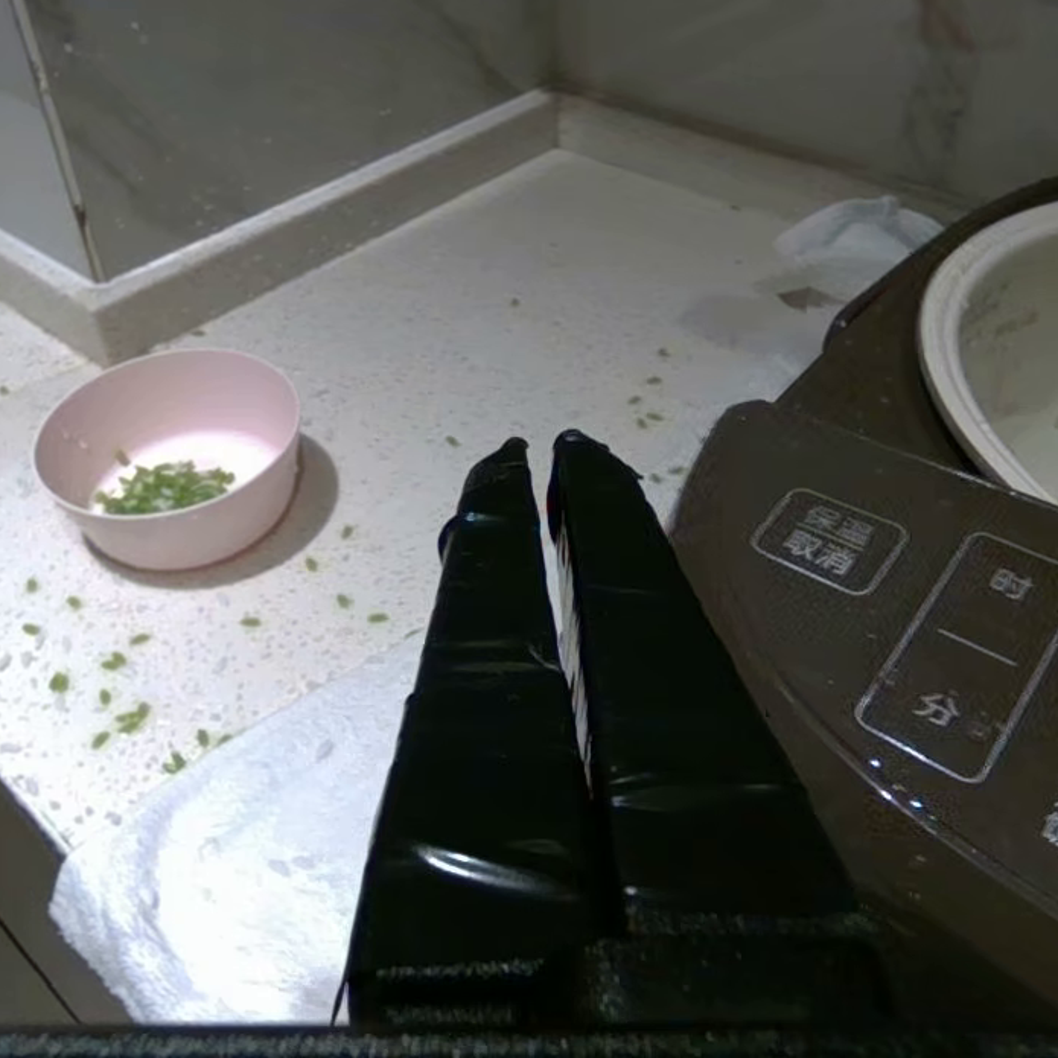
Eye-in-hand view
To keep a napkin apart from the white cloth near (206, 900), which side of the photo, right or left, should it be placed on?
right
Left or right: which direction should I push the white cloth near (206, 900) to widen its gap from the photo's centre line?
left
